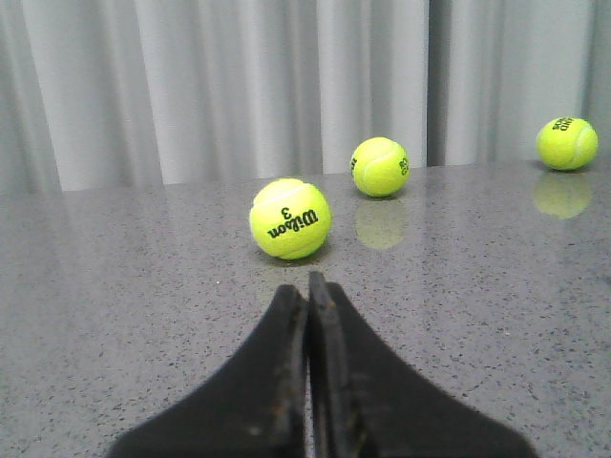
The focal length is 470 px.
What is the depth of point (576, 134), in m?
0.558
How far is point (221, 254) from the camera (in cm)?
41.8
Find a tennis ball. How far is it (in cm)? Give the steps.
Location: (291, 217)
Endpoints: (252, 206), (327, 231)
Size in pixels = √((327 − 252)² + (231 − 206)²) = 79 px
Actual size ≈ 6.4 cm
Distance = focal length × actual size ÷ size in pixels = 470 × 6.4 ÷ 79 = 38.1 cm
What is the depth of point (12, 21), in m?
0.604
